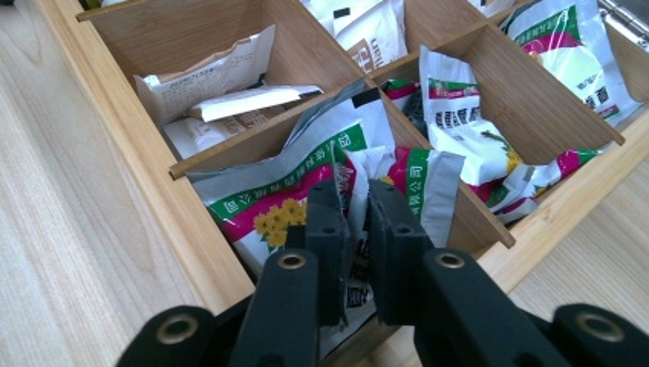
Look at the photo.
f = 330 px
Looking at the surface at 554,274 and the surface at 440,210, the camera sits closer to the surface at 440,210.
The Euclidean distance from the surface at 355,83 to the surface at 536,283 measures 147mm.
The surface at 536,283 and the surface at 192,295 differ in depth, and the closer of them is the surface at 192,295.
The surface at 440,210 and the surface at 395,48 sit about 95mm from each other.
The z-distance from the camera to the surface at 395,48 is 165mm.
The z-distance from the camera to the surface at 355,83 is 111mm.
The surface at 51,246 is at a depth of 148mm.
